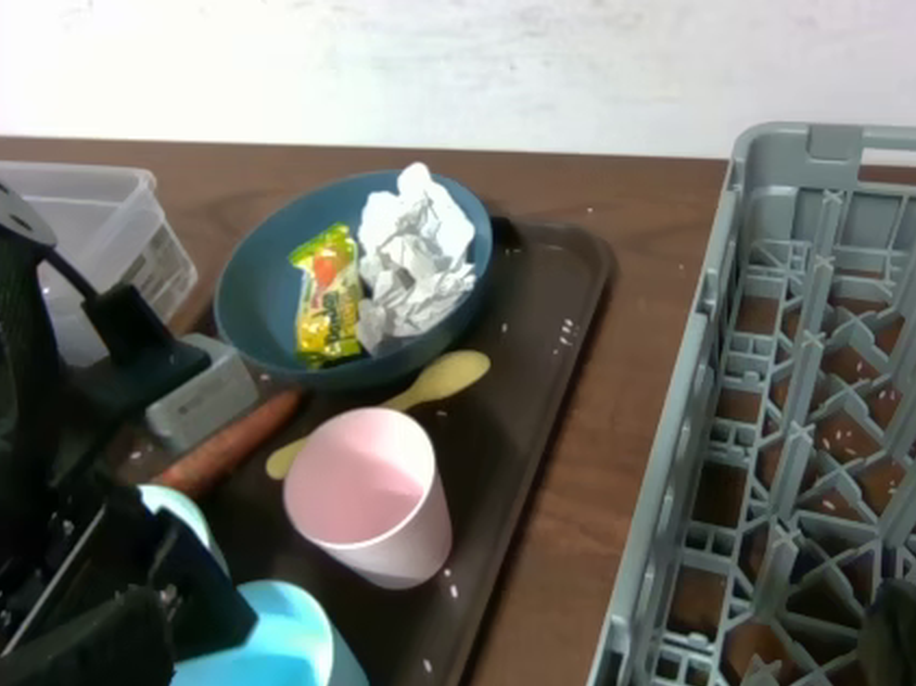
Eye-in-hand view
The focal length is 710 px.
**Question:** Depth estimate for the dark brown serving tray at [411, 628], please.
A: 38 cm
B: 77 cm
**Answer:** A

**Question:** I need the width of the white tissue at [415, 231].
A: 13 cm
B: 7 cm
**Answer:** B

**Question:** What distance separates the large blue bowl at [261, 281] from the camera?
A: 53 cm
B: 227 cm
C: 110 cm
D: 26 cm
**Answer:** A

